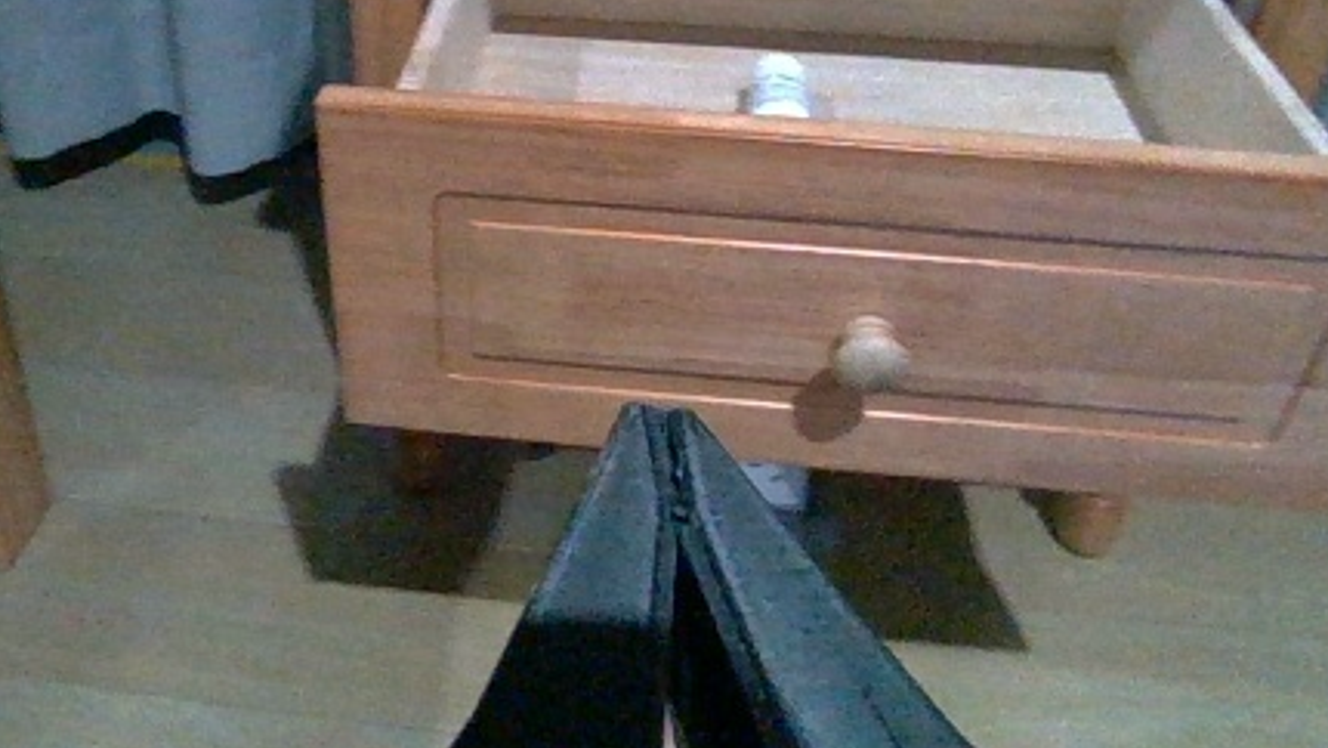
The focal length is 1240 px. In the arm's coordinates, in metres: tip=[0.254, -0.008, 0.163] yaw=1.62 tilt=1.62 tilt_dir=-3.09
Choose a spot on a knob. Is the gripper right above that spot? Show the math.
Knob: at (875, 350)
Going straight down, the gripper lands: below the image
Gap right in the image: about 0.104 m
Gap up in the image: about 0.251 m
Image right, in the arm's axes = (cos(yaw), sin(yaw)) = (cos(1.62), sin(1.62)) = (-0.049, 0.999)
Image up, in the arm's axes = (-sin(yaw), cos(yaw)) = (-0.999, -0.049)
Move = gap right * image right + gap up * image up = 0.104 * (-0.049, 0.999) + 0.251 * (-0.999, -0.049) = (-0.256, 0.092) m
Goal = tip + move = (0.254, -0.008) + (-0.256, 0.092) = (-0.002, 0.084) m
Distance to move = sqrt((-0.256)^2 + 0.092^2) = 0.272 m
Lined up (within 0.02 m)? 0.272 >= 0.02, so no
